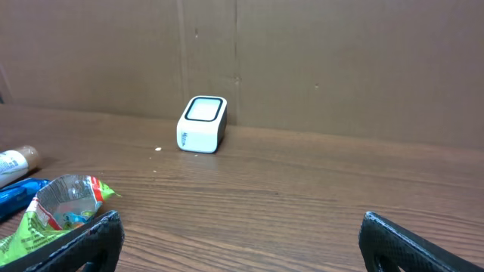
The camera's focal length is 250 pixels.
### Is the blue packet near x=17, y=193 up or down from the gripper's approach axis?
Down

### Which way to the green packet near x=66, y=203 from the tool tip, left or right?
Left

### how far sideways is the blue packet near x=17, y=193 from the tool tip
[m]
Left 0.322 metres

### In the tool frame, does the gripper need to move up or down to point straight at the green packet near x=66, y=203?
Down

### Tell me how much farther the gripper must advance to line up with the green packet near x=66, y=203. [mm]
Approximately 170 millimetres

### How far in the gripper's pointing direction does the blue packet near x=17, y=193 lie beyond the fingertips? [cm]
Approximately 21.0 centimetres

